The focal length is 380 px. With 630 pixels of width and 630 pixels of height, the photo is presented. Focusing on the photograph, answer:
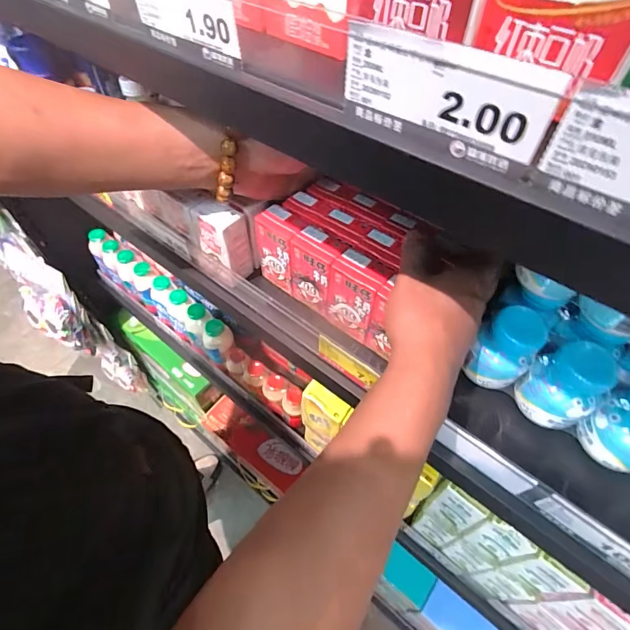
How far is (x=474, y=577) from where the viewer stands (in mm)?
533

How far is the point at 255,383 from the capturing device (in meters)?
0.682

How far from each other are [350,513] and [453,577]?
48.3 cm

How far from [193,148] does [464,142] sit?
0.800ft

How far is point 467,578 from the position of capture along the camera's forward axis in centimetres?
54.5

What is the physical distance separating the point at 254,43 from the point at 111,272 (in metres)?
0.704

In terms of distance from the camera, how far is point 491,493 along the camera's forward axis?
0.322 m

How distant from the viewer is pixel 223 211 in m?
0.390

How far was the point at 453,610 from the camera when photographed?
75.2 centimetres

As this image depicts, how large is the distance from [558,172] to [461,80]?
0.052 metres

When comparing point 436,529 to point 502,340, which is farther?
point 436,529

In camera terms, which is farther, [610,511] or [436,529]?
[436,529]

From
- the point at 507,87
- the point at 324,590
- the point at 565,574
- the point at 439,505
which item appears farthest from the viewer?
the point at 439,505

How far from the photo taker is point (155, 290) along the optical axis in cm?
74.5

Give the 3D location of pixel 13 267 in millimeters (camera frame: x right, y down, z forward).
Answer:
(-731, -115, 930)

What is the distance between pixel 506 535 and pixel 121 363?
0.963 metres

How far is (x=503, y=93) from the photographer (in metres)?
0.142

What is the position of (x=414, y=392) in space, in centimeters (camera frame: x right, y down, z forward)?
(6.2, 4.8, 23.8)

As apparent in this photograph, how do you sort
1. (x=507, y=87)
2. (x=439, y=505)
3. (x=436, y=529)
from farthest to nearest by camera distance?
(x=436, y=529) > (x=439, y=505) > (x=507, y=87)

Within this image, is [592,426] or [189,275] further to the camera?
[189,275]

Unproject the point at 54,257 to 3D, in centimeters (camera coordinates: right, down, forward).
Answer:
(-62.0, -13.7, 91.4)

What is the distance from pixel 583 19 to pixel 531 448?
0.310 metres

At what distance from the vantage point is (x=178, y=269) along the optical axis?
467 mm
